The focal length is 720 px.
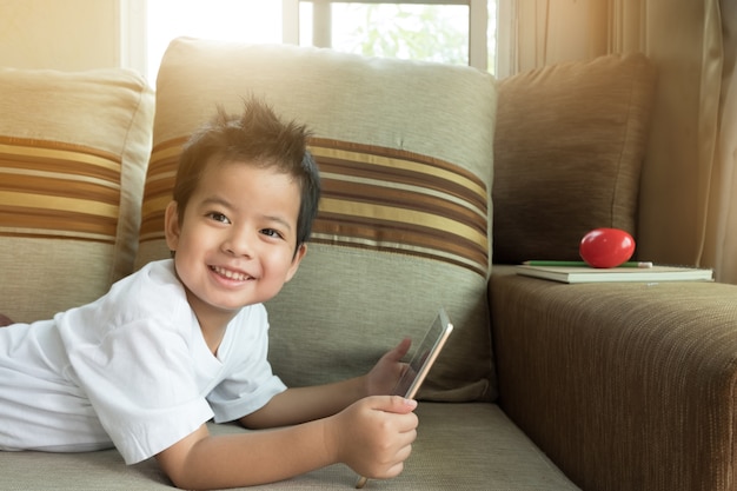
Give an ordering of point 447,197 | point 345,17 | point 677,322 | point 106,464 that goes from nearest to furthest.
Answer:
point 677,322 < point 106,464 < point 447,197 < point 345,17

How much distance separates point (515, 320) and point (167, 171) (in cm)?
62

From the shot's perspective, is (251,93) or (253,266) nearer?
(253,266)

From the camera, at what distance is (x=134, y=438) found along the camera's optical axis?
789 mm

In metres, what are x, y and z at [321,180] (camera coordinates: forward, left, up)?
(1.16, 0.08, 0.10)

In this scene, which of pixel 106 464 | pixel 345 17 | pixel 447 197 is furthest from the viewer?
pixel 345 17

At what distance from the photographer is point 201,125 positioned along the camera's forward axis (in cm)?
119

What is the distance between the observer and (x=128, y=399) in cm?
80

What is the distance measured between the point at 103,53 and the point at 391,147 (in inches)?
43.3

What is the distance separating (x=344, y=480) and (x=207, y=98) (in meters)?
0.70

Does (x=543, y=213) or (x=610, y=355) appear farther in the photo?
(x=543, y=213)

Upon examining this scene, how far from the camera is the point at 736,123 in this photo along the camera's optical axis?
4.14ft

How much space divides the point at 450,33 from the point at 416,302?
3.69 ft

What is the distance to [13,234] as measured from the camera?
1175mm

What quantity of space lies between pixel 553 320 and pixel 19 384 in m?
0.71

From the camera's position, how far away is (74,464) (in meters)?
0.83

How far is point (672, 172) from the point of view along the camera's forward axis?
1.45m

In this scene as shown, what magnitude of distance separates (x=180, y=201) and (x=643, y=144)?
95 cm

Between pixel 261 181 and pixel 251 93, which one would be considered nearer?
pixel 261 181

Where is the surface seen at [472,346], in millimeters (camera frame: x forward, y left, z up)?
(1179, -171, -166)

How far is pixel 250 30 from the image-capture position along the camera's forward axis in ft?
6.54

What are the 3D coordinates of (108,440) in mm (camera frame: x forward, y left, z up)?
(931, 337, -254)

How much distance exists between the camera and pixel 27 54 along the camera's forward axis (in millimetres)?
1892
